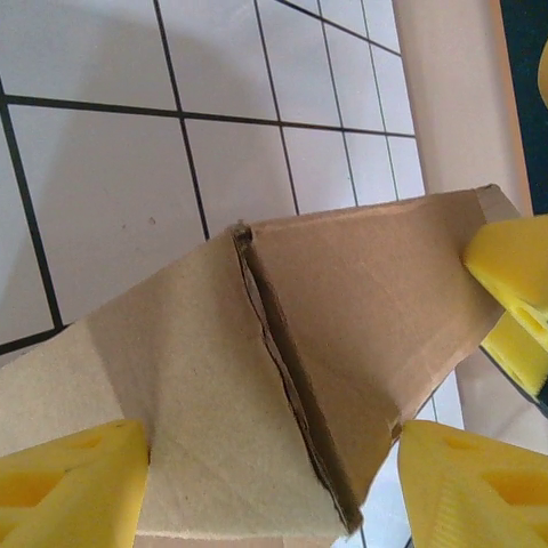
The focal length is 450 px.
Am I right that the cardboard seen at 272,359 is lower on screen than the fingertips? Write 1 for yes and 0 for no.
0
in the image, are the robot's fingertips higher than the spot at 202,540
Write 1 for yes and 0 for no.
1
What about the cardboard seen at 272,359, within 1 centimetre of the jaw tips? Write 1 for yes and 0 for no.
0
